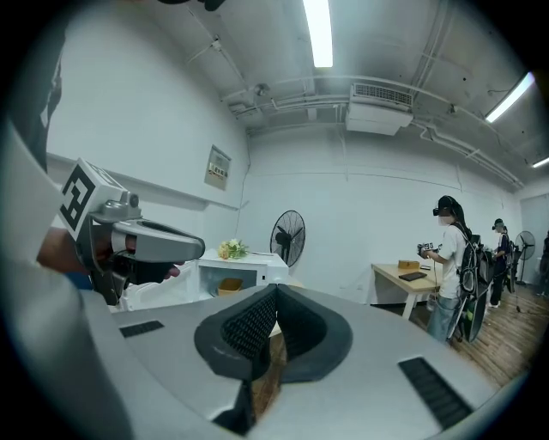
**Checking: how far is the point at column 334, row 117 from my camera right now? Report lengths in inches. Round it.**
About 76 inches

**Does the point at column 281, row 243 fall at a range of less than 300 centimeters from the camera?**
Yes

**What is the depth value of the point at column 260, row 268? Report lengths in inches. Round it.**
About 23 inches

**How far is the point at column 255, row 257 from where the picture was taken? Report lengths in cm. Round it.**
About 70 centimeters

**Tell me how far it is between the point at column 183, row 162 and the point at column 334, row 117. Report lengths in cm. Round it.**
About 258 centimeters

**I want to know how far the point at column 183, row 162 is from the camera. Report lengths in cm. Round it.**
About 115 centimeters

